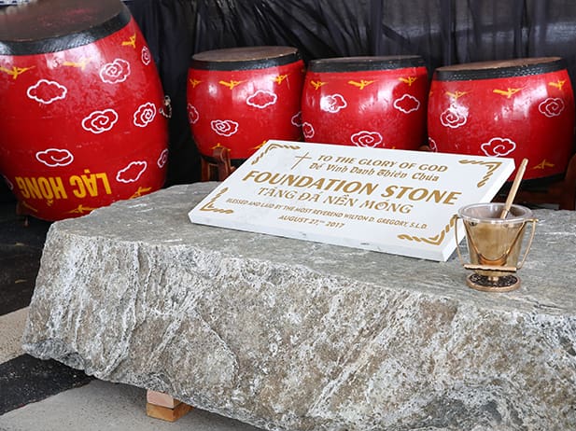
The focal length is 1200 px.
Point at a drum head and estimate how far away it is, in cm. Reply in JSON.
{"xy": [499, 68], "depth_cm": 370.7}
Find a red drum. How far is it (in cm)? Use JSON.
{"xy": [506, 113], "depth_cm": 371.7}
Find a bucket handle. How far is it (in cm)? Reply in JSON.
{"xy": [519, 232], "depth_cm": 253.2}
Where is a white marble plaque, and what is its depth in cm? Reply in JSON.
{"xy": [355, 197], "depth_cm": 292.5}
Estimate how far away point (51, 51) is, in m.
4.042
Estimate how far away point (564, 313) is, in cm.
241.5
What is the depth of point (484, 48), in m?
4.076
